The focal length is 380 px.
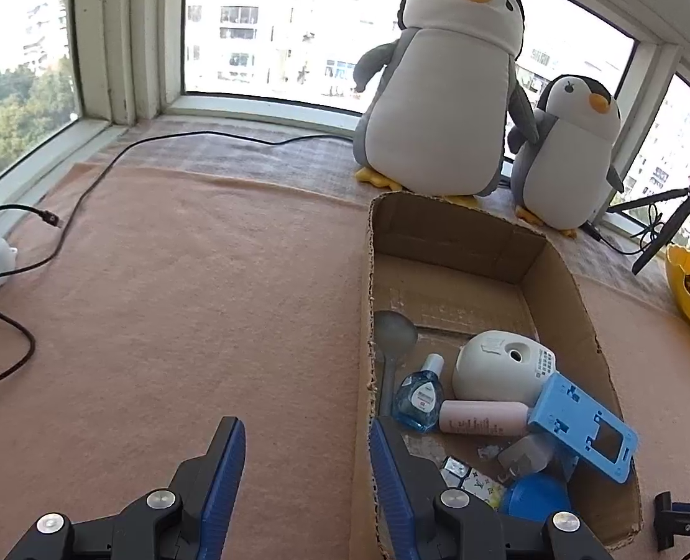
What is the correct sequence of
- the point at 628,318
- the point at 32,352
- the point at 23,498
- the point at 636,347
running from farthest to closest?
1. the point at 628,318
2. the point at 636,347
3. the point at 32,352
4. the point at 23,498

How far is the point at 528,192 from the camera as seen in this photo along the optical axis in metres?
0.444

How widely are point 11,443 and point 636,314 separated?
0.623 meters

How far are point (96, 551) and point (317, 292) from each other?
245 mm

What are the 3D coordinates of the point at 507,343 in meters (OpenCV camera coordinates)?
(0.102, 0.037, 0.222)

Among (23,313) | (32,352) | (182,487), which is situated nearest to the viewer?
(182,487)

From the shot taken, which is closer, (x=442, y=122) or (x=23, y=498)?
(x=23, y=498)

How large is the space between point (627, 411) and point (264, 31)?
621 mm

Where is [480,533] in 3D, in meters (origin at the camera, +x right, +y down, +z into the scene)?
(0.029, 0.049, 0.061)

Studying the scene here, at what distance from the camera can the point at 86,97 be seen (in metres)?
0.404

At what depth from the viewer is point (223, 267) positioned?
0.291 m

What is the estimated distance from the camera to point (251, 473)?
7.26 inches

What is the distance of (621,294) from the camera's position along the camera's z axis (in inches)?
15.72

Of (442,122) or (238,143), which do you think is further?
(238,143)

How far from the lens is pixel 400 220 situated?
31.3cm

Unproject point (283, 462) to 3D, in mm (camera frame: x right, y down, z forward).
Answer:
(-33, 101, 193)

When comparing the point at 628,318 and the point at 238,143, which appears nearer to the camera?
the point at 628,318

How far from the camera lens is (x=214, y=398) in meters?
0.212

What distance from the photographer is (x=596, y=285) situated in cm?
39.4

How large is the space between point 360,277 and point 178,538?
261mm

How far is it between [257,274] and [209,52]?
15.86 inches

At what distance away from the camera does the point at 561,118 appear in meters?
0.379

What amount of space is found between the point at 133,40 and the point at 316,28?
250 mm
